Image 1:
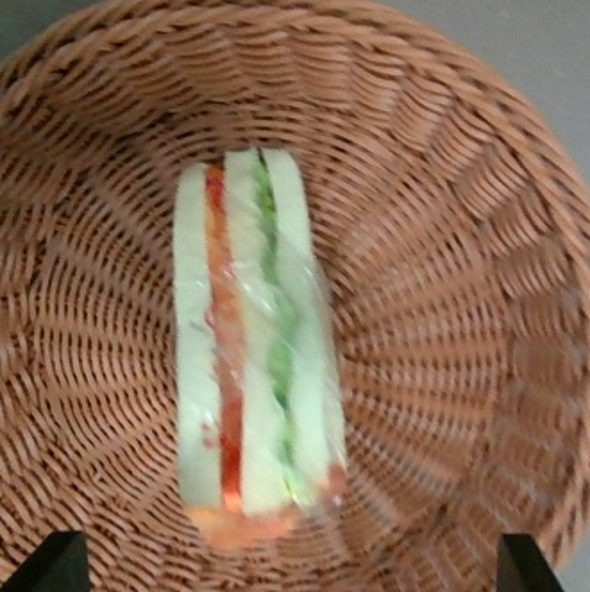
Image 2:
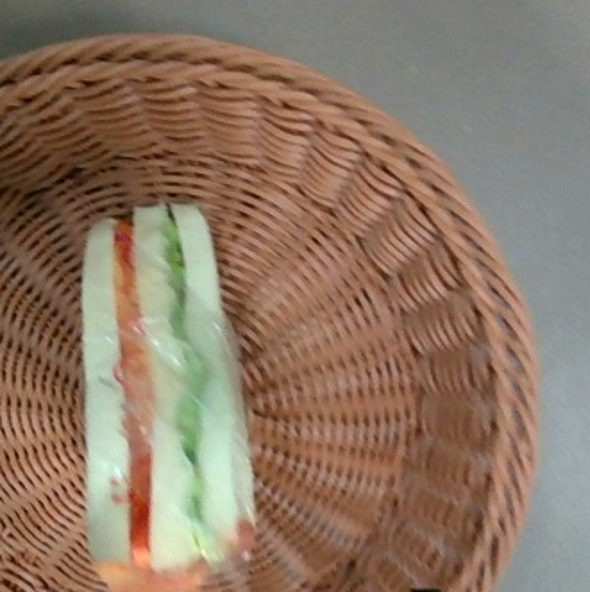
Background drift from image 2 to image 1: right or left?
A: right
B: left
A
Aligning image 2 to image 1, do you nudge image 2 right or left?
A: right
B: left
A
